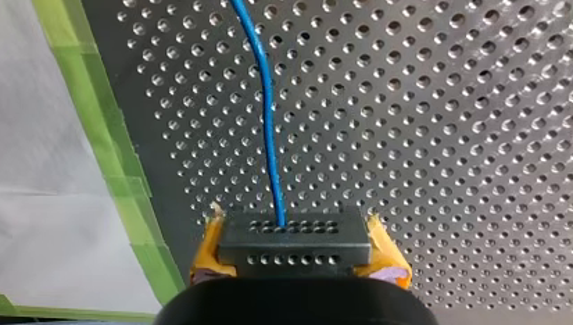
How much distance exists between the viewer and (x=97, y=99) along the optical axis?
35.2 centimetres

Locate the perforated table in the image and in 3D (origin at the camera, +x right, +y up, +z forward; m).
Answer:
(441, 136), at (0.119, 0.020, 0.321)

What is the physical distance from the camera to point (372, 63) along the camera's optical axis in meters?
0.30

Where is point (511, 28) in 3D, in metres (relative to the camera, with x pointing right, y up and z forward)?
(0.143, 0.085, 0.270)

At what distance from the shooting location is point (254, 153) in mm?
357

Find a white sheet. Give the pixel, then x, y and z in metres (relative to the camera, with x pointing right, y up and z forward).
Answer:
(45, 227), at (-0.272, -0.073, 0.471)

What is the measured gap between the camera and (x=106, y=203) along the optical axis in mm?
426

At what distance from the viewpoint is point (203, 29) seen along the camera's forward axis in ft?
0.99

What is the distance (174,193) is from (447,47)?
26.7cm

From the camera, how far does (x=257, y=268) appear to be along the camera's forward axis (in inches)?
4.49

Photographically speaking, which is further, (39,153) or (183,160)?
(39,153)

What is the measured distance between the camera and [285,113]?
0.33 m

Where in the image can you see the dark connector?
(296, 238)

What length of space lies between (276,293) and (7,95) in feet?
1.28

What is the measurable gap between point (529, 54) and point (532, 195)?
0.12m

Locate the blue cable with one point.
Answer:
(268, 122)

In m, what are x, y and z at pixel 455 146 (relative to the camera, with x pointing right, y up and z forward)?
(0.131, 0.012, 0.324)

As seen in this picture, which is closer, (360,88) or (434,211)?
(360,88)

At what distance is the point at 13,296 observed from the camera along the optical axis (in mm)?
572

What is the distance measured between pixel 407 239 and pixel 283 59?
202mm

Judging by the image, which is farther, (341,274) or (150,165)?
(150,165)
